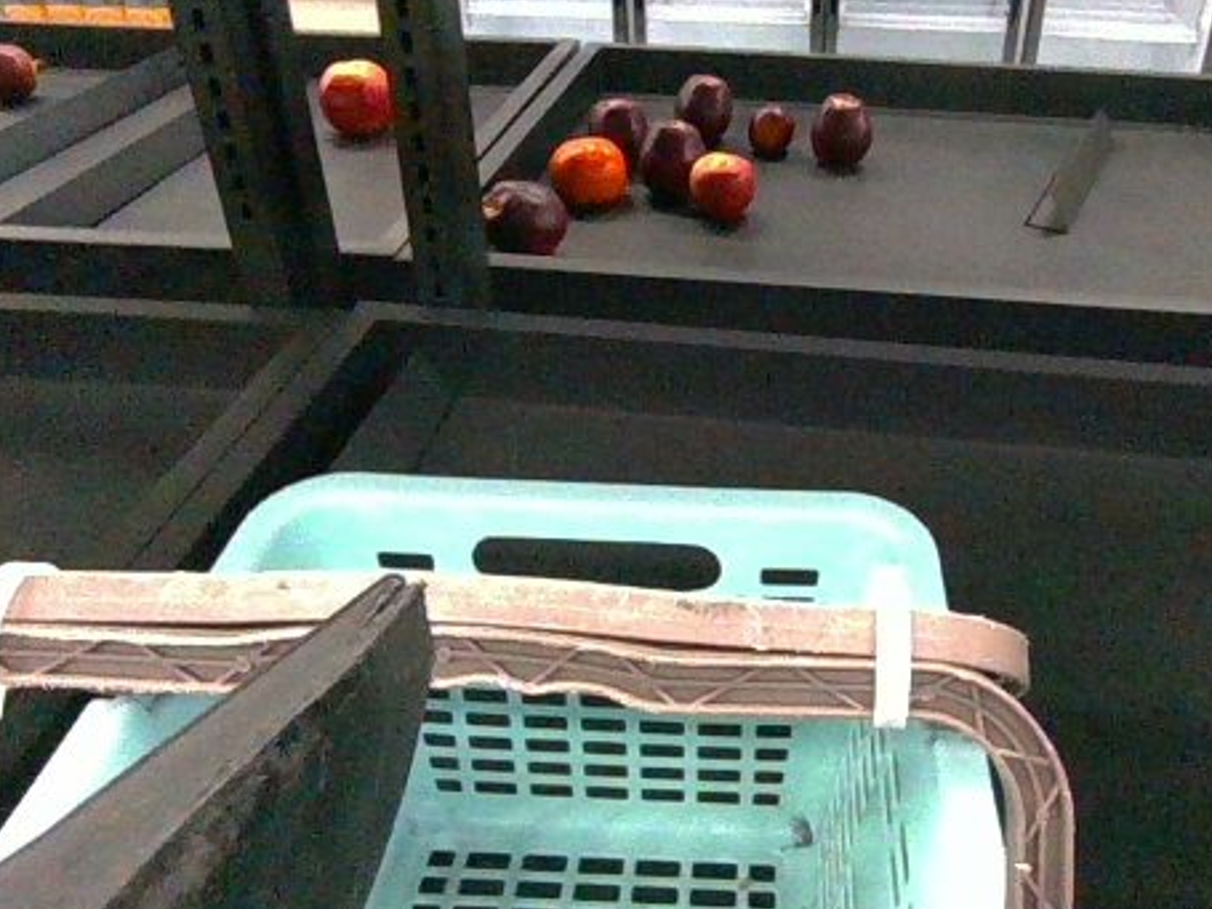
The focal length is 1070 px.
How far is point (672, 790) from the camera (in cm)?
51.4
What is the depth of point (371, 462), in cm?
75.0
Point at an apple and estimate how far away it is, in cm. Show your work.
Pixel: (725, 179)
Opposite edges: (723, 153), (723, 219)
Size in pixels = 219 - 153 = 66 px
Real size ≈ 7.3 cm
Distance = focal length * real size / size in pixels = 1070 * 7.3 / 66 = 118.3 cm
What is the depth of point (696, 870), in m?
0.51
